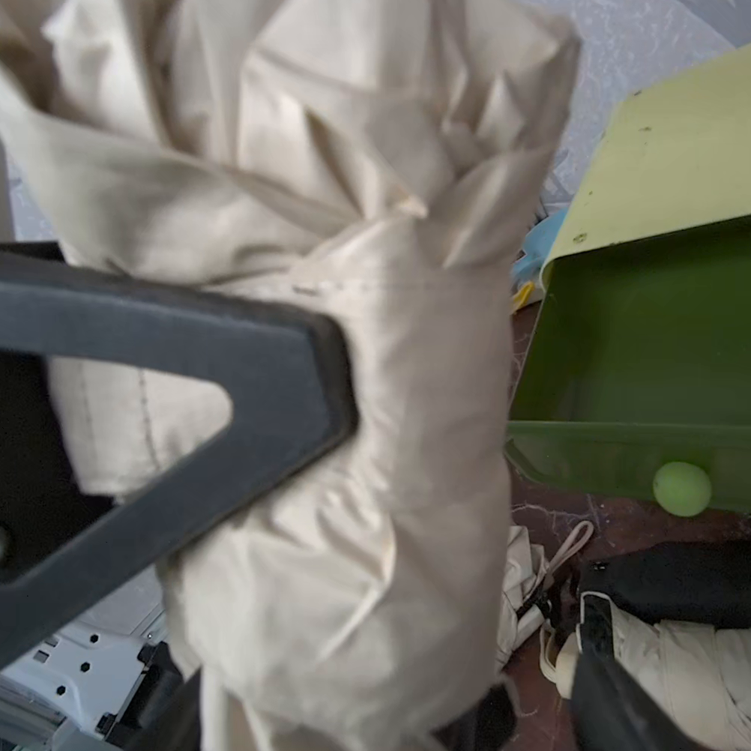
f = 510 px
Pushing the cream umbrella at (424, 366) to the black umbrella at (730, 581) moves it, in depth from the camera, farther
Carrying the black umbrella at (730, 581) to the cream umbrella at (424, 366) means a horizontal move to the left in the frame.
Gripper direction (vertical, image) to get closer to the cream umbrella at (424, 366): up.
Vertical direction in the photo, the cream umbrella at (424, 366) to the black umbrella at (730, 581): down.
